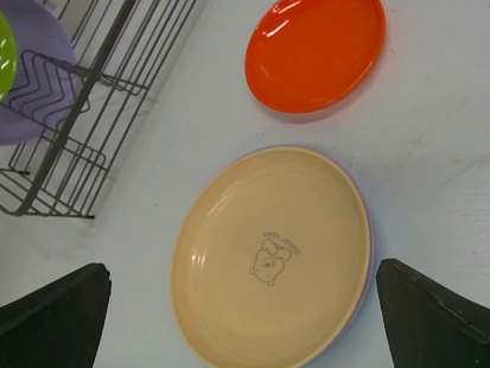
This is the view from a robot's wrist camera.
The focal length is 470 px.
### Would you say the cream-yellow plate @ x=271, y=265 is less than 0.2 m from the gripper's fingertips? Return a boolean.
false

